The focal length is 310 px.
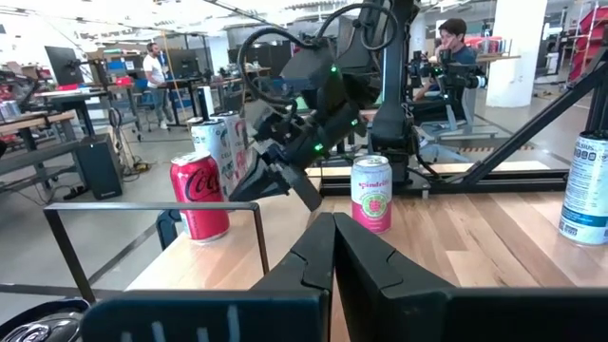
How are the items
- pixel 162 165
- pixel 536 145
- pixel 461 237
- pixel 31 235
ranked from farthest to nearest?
pixel 162 165 → pixel 536 145 → pixel 31 235 → pixel 461 237

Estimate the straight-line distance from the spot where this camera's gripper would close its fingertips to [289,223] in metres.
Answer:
0.390

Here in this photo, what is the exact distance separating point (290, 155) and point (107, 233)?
8.466 feet

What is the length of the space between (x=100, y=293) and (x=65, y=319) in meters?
1.968

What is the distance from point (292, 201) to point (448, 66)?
1.464 metres

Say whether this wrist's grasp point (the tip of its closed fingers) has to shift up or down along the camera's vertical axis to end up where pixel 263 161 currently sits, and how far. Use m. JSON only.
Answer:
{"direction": "up", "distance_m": 0.036}

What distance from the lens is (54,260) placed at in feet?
6.822

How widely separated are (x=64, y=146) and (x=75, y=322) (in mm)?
3549

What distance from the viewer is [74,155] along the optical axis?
2.868 m

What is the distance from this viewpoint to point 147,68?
4.552 meters

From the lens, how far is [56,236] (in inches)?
11.21

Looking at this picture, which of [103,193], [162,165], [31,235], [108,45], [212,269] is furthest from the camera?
[108,45]

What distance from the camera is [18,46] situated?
4109 mm

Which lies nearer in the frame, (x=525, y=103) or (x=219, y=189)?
(x=219, y=189)

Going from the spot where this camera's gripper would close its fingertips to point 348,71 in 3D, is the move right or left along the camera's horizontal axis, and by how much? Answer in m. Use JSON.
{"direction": "right", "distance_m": 0.052}

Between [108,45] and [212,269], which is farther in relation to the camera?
[108,45]

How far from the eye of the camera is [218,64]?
4.815m

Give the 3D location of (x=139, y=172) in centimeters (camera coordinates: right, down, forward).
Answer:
(-199.1, -1.3, 365.1)

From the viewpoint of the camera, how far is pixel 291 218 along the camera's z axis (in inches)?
19.97

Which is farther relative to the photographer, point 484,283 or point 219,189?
point 219,189

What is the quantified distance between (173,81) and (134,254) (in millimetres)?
3261

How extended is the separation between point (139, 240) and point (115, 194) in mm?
1052

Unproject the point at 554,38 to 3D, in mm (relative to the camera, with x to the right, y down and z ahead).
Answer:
(3960, -2154, 4852)

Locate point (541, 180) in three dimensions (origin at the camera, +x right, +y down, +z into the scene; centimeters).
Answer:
(48.3, 1.5, 62.3)

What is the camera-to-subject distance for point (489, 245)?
469mm

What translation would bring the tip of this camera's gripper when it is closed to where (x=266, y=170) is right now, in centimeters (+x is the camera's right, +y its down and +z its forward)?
(-6.3, -2.3, 30.0)

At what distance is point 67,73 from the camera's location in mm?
3555
